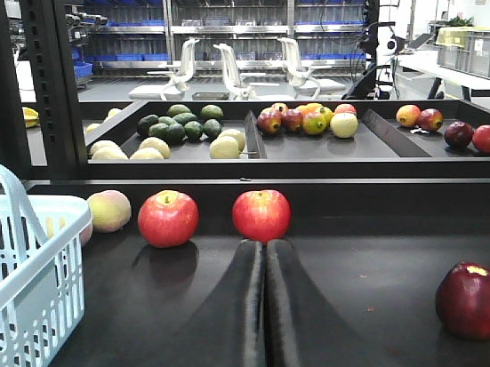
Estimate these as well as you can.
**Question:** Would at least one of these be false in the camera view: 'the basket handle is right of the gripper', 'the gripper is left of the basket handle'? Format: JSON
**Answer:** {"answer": "yes"}

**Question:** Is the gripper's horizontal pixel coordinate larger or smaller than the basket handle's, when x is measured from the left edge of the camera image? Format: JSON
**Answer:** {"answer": "larger"}

